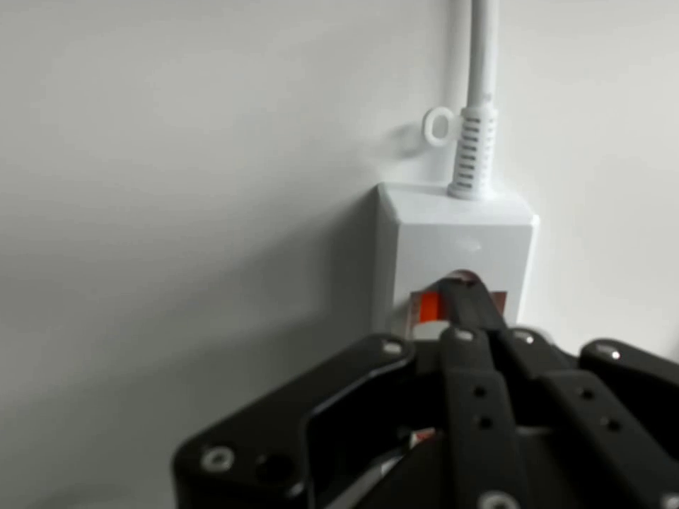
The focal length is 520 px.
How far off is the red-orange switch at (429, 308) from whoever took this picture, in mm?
175

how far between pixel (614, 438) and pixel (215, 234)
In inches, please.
6

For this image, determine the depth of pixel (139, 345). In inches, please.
9

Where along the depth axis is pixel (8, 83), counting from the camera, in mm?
176

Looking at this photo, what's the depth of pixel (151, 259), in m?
0.20

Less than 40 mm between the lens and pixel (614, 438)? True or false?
False

